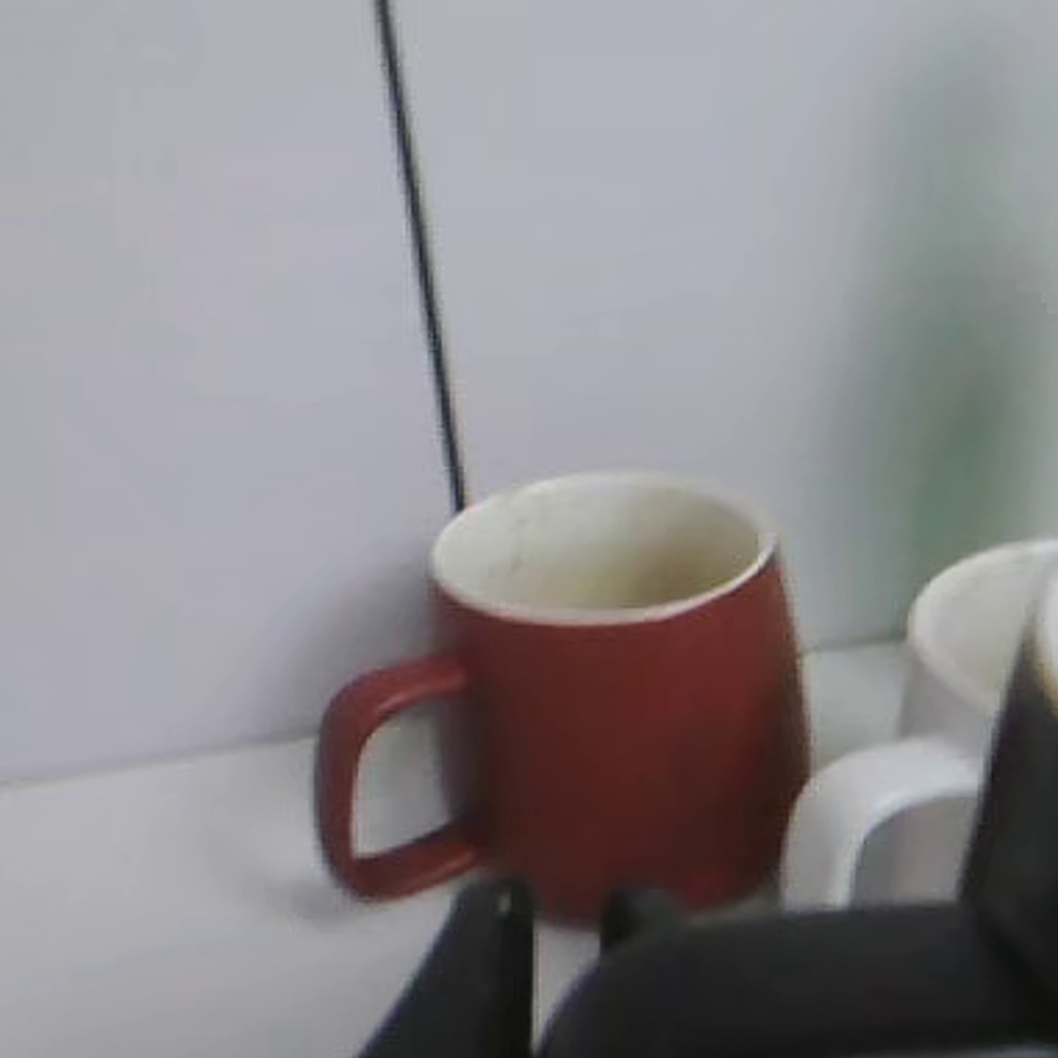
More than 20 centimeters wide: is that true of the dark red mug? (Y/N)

N

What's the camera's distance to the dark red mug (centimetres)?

28.0 centimeters

